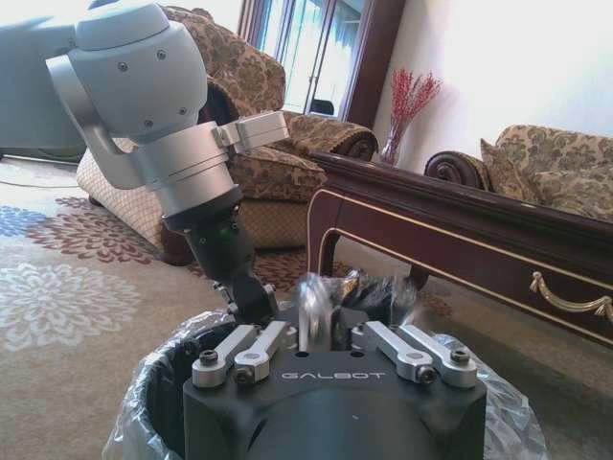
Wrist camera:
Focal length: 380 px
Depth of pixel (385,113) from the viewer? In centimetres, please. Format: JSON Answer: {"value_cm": 325.7}
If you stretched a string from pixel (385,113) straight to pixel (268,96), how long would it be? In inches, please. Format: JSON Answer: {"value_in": 59.1}
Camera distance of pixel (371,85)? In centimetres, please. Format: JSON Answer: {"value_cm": 313.4}
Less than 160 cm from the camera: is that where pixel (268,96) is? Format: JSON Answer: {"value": false}
